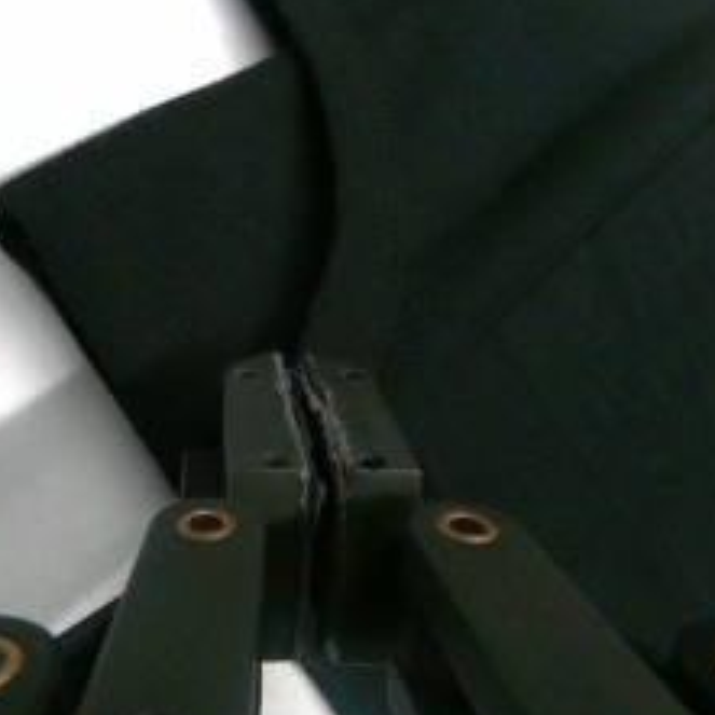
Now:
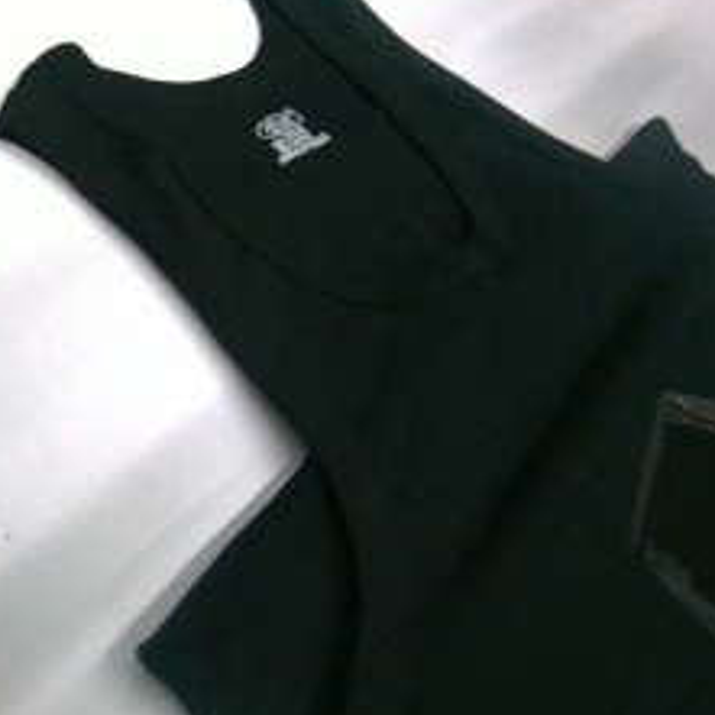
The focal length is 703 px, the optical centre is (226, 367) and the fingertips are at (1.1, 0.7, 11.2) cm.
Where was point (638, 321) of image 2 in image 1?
[671, 72]
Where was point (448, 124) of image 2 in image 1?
out of view
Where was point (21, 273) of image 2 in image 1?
out of view
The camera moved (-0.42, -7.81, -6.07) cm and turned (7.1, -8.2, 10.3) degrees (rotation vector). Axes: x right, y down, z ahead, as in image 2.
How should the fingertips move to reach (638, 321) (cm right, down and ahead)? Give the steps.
In image 1: (671, 72)
Lens distortion: small
Corrected for the turn = (671, 72) rotated by (-7.1, 8.2, -10.3) degrees = (739, 60)
Shift in y = 60 - 321 = -261 px
Pixels from centre = 60 - 367 = -307 px
Depth = (focal length * move down - pixels from centre * move ahead) / shift = (703 * (-7.81) - (-307) * (-6.07)) / (-261) = (-5490.43 - 1863.49) / (-261) = -7353.92 / (-261) = 28.2 cm
Right of the camera: about 16.7 cm
Down from the camera: about -1.8 cm
From the fingertips = (right, down, depth) - fingertips = (16.7, -1.8, 28.2) - (1.1, 0.7, 11.2) = (15.6, -2.5, 17.0) cm
Is that point where the fingertips would close? no
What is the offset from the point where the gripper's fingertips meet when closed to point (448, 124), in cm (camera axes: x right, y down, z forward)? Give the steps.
In image 1: out of view, so can't triangulate
Depth by eye: about 32.3 cm
Right of the camera = (x - centre x) * depth / focal length = (448 - 226) * 32.3 / 703 = 10.2 cm
Down from the camera = (y - centre y) * depth / focal length = (124 - 367) * 32.3 / 703 = -11.2 cm
From the fingertips = (right, down, depth) - fingertips = (10.2, -11.2, 32.3) - (1.1, 0.7, 11.2) = (9.1, -11.9, 21.1) cm
Is that point where the fingertips would close? no
